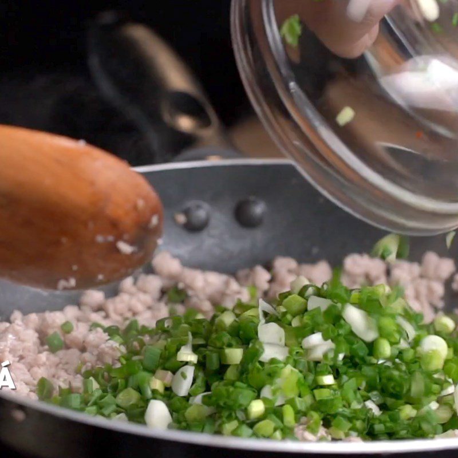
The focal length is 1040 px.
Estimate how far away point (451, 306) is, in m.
0.410
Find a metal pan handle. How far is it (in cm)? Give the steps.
Location: (151, 86)
Edge pixels: (93, 22), (223, 149)
Span in pixels = sqrt((223 - 93)^2 + (149 - 22)^2) = 182 px
Actual span: about 7.9 cm
Distance from the camera = focal length * actual span / span in pixels = 1040 * 7.9 / 182 = 45.1 cm
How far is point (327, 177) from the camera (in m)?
0.357
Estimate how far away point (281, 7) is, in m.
0.351
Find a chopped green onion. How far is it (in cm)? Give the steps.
Location: (391, 248)
Edge pixels: (372, 252), (408, 244)
Span in pixels = sqrt((408 - 372)^2 + (252 - 244)^2) = 37 px
Actual span: about 1.5 cm
Distance from the camera = focal length * actual span / span in pixels = 1040 * 1.5 / 37 = 42.2 cm
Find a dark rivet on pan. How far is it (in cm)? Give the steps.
Location: (194, 217)
Edge pixels: (176, 222), (209, 212)
Span in pixels = sqrt((209 - 176)^2 + (222 - 212)^2) = 34 px
Actual span: about 1.4 cm
Distance from the camera = focal length * actual span / span in pixels = 1040 * 1.4 / 34 = 42.8 cm
